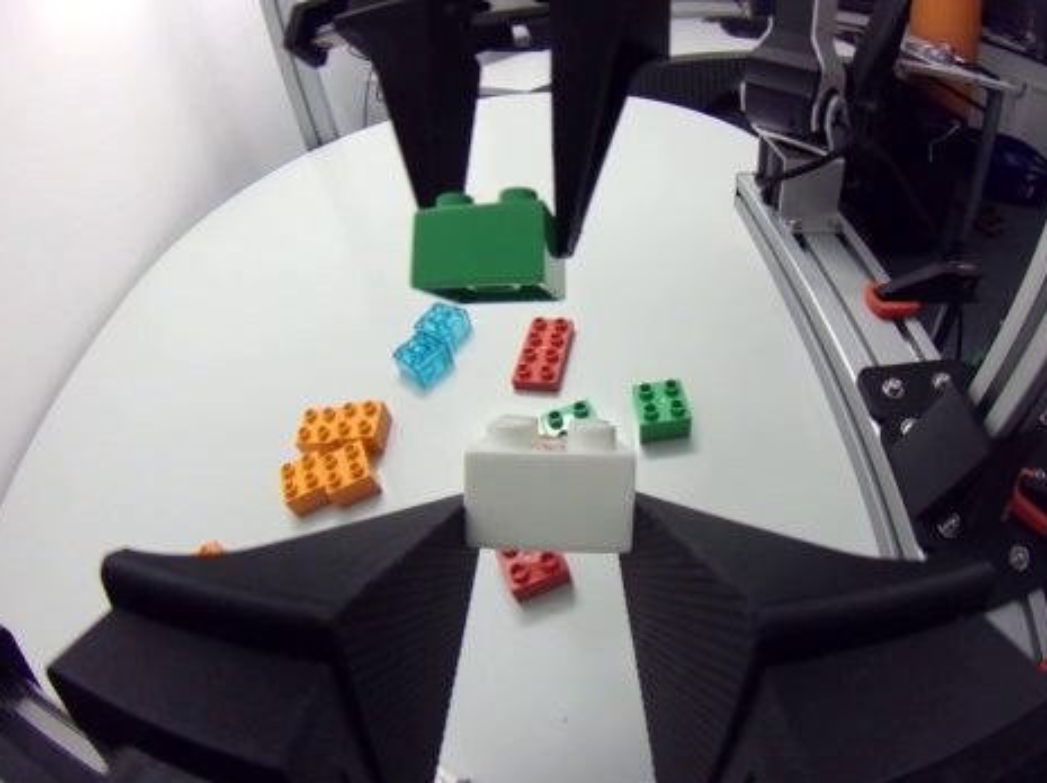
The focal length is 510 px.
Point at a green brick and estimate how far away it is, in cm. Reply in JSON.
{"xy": [489, 244], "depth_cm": 10.8}
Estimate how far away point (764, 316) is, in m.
0.363
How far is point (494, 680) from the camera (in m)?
0.217
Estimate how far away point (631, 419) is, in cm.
31.8
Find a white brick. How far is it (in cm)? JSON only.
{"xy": [550, 487], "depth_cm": 9.6}
